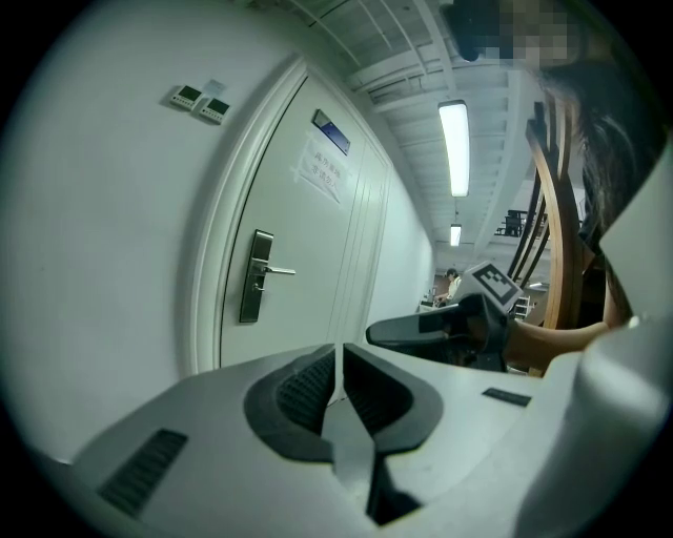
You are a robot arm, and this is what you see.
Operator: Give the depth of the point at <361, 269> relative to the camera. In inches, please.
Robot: 41.8 inches
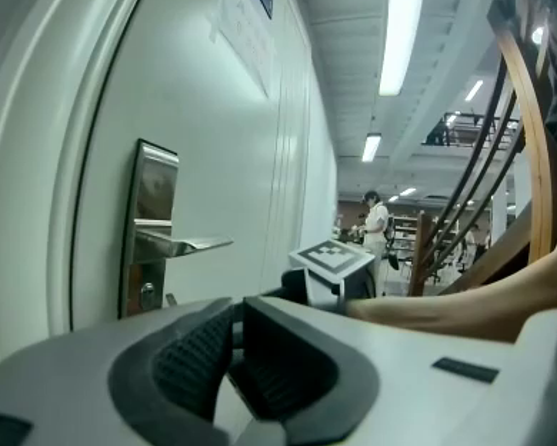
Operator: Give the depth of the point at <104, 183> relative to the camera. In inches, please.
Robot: 7.5 inches
